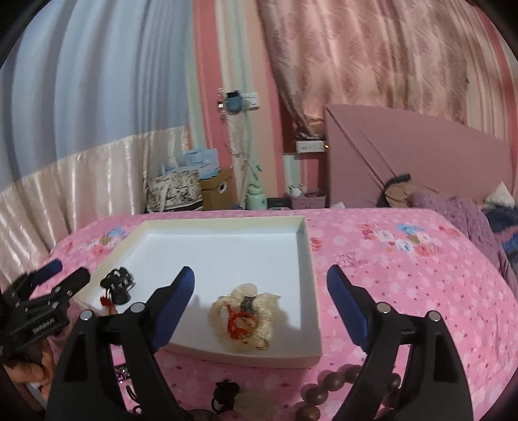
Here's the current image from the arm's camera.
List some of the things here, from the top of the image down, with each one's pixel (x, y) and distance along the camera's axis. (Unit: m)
- white power strip: [310, 146], 0.968 m
- patterned fabric bag: [172, 191], 0.744 m
- brown cardboard box: [216, 192], 0.955 m
- pink basket: [314, 199], 1.008 m
- white shallow box: [272, 254], 0.299 m
- black hair claw clip: [117, 283], 0.212 m
- red string: [105, 301], 0.199 m
- cream hair scrunchie: [263, 305], 0.185 m
- red string: [235, 332], 0.164 m

